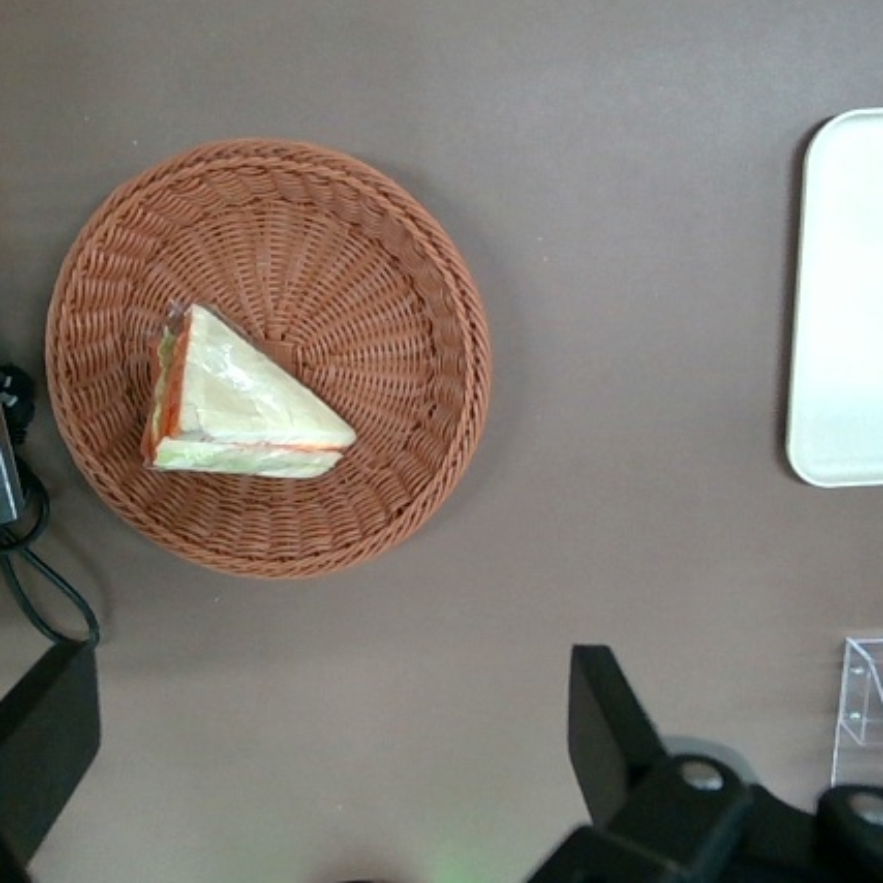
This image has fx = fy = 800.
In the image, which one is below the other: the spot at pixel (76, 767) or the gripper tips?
the spot at pixel (76, 767)

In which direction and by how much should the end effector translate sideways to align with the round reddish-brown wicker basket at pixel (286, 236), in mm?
left 63 mm

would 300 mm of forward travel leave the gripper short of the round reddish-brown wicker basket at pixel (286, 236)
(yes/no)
yes

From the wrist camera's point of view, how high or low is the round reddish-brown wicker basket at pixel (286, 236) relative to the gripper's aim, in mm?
up 96 mm

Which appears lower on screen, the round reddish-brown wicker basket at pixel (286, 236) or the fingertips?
the fingertips

